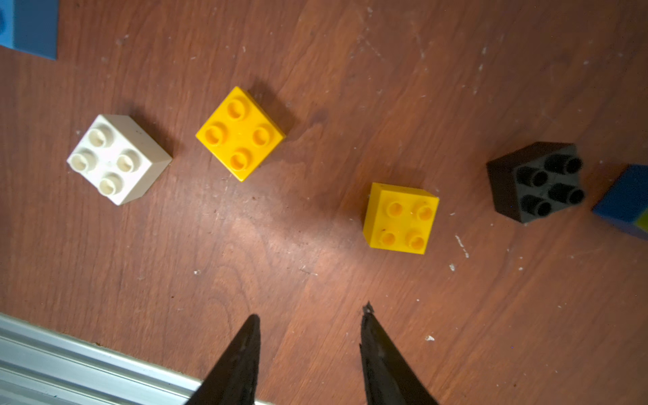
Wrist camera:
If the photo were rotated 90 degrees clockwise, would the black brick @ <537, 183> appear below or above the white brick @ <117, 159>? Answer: below
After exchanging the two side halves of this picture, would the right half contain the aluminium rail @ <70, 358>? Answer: yes
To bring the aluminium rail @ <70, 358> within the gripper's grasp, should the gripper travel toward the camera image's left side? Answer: yes
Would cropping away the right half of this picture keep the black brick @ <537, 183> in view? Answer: no
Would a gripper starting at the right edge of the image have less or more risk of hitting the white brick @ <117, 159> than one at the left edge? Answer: less
